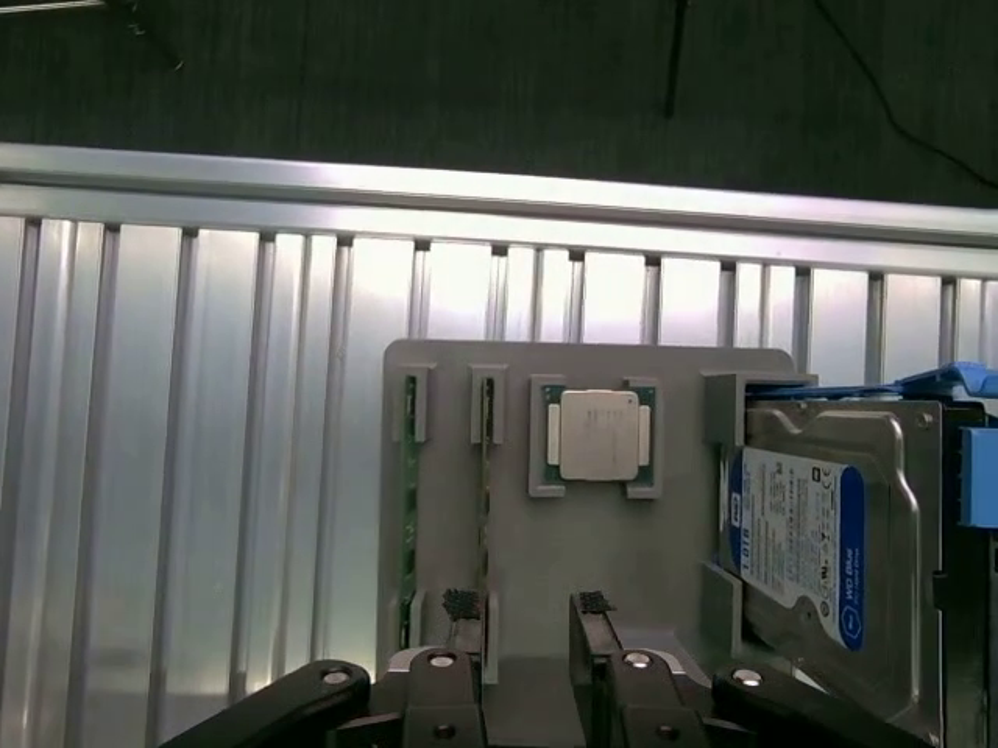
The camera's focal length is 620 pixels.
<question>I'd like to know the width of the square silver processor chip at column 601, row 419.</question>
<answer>1.5 inches</answer>
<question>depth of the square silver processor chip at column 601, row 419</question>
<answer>11.5 inches</answer>
